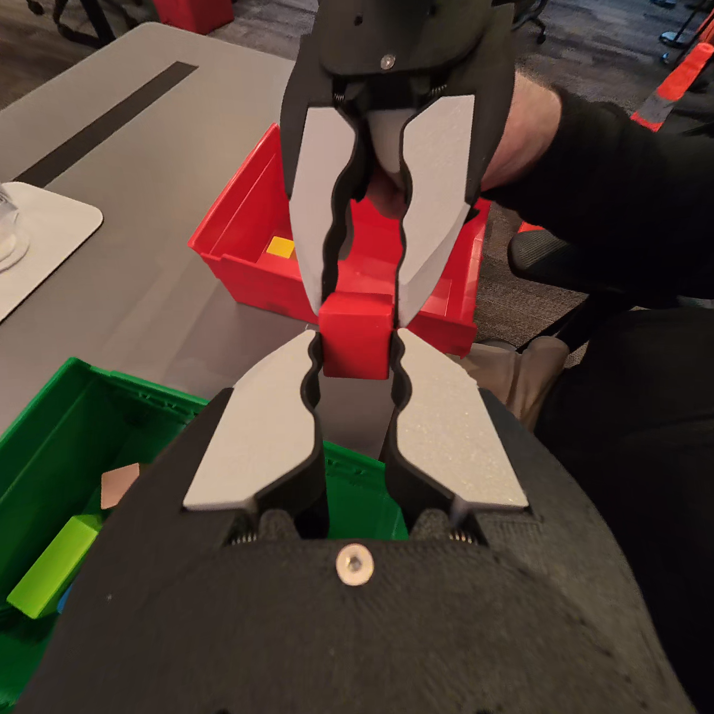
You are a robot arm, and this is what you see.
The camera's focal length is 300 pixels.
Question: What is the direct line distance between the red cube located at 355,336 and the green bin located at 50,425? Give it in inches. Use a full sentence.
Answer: The green bin located at 50,425 lies at a distance from the red cube located at 355,336 of about 10.2in.

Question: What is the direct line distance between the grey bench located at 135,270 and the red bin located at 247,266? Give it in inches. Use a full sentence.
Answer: The red bin located at 247,266 lies at a distance from the grey bench located at 135,270 of about 8.3in.

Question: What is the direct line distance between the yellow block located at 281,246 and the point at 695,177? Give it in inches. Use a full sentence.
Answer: The point at 695,177 lies at a distance from the yellow block located at 281,246 of about 15.5in.

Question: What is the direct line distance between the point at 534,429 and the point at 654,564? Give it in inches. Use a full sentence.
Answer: The point at 654,564 lies at a distance from the point at 534,429 of about 5.4in.

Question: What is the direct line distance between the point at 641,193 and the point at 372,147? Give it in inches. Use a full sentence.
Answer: The point at 372,147 lies at a distance from the point at 641,193 of about 9.4in.

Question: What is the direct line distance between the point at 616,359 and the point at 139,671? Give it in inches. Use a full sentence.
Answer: The point at 139,671 lies at a distance from the point at 616,359 of about 14.4in.

